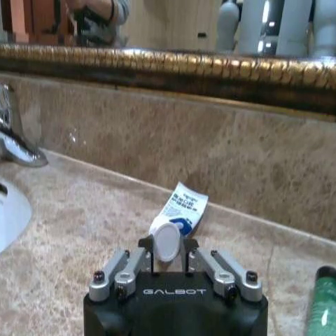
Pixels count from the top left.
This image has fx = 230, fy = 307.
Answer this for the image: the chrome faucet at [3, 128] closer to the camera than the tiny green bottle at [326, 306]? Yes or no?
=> No.
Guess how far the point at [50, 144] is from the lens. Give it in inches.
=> 20.3 inches.
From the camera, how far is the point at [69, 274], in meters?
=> 0.222 meters.
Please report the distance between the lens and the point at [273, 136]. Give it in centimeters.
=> 33.7 centimeters.
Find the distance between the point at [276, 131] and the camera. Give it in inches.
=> 13.2 inches.
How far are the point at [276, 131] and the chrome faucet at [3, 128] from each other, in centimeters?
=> 48.1 centimeters.
